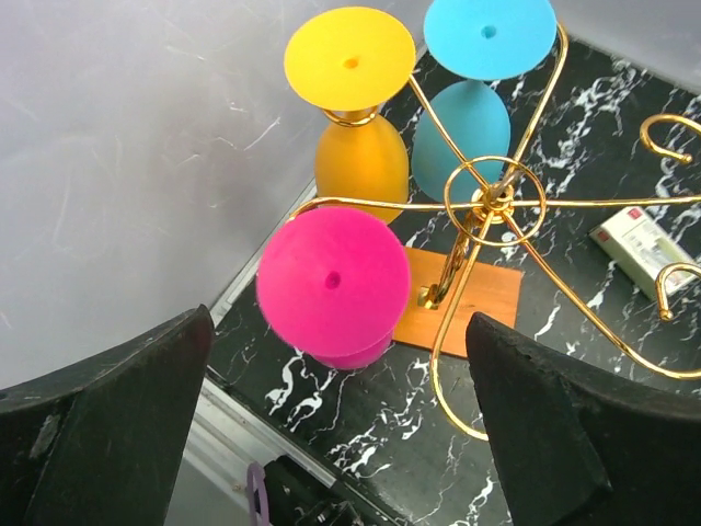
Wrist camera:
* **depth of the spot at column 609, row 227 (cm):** 52.4
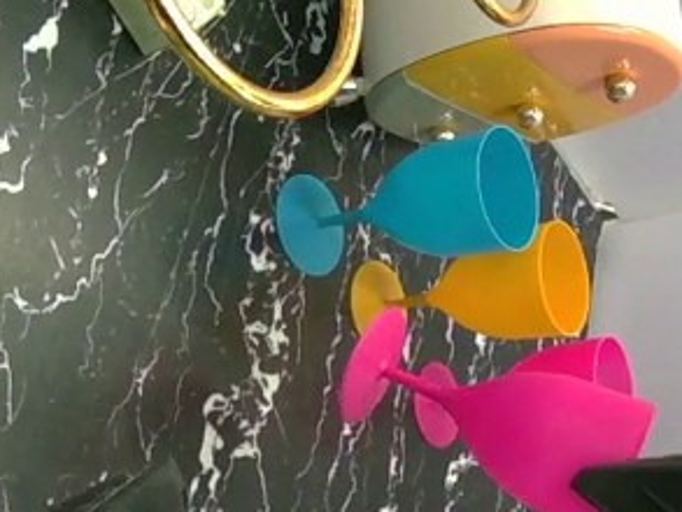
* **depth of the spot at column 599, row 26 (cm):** 58.7
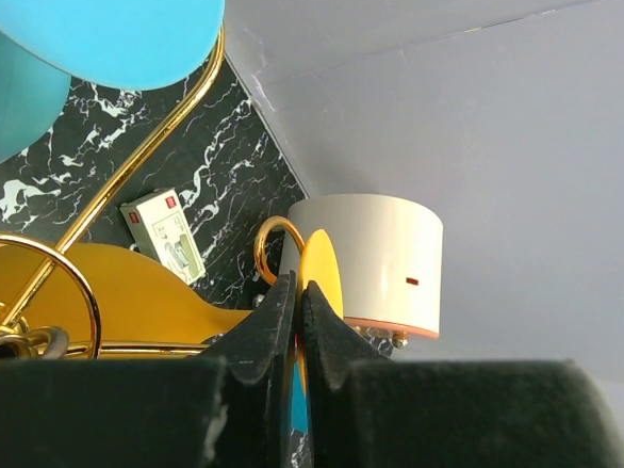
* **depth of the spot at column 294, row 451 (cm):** 72.7
